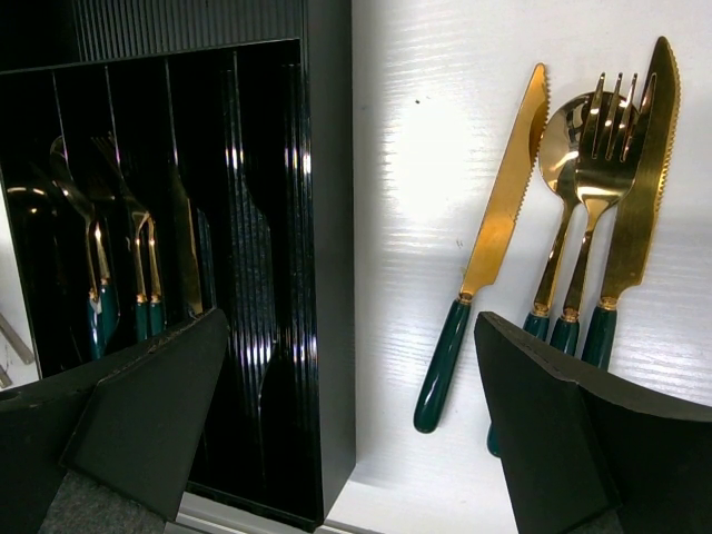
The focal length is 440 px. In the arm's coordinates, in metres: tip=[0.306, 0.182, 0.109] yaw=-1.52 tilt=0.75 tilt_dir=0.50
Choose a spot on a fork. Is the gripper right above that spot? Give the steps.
Fork: pixel (604, 178)
Where the gripper would land: (423, 265)
Gap right in the picture ≈ 0.082 m
Gap up in the picture ≈ 0.047 m
Picture right, in the arm's axes = (cos(yaw), sin(yaw)) = (cos(-1.52), sin(-1.52)) = (0.051, -0.999)
Picture up, in the arm's axes = (-sin(yaw), cos(yaw)) = (0.999, 0.051)
Move = gap right * picture right + gap up * picture up = 0.082 * (0.051, -0.999) + 0.047 * (0.999, 0.051) = (0.051, -0.080) m
New position = tip + move = (0.306, 0.182) + (0.051, -0.080) = (0.357, 0.102) m
Distance to move = sqrt(0.051^2 + (-0.080)^2) = 0.095 m
Lined up (within 0.02 m)? 0.095 >= 0.02, so no
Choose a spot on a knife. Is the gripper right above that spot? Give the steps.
Knife: pixel (523, 147)
Where the gripper would land: (423, 265)
Gap right in the picture ≈ 0.047 m
Gap up in the picture ≈ 0.061 m
Picture right, in the arm's axes = (cos(yaw), sin(yaw)) = (cos(-1.52), sin(-1.52)) = (0.051, -0.999)
Picture up, in the arm's axes = (-sin(yaw), cos(yaw)) = (0.999, 0.051)
Move = gap right * picture right + gap up * picture up = 0.047 * (0.051, -0.999) + 0.061 * (0.999, 0.051) = (0.063, -0.044) m
New position = tip + move = (0.306, 0.182) + (0.063, -0.044) = (0.369, 0.138) m
Distance to move = sqrt(0.063^2 + (-0.044)^2) = 0.077 m
Lined up (within 0.02 m)? 0.077 >= 0.02, so no
